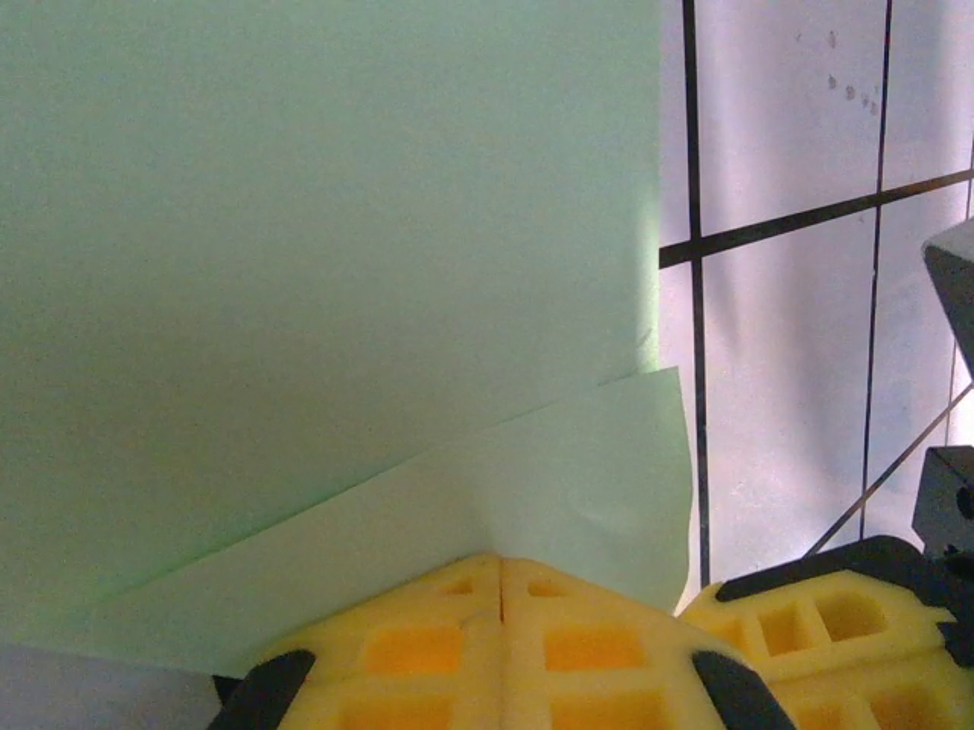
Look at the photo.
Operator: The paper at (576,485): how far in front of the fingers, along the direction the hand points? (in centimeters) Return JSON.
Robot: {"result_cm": 1.5}
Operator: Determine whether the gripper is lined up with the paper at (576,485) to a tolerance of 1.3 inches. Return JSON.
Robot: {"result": true}
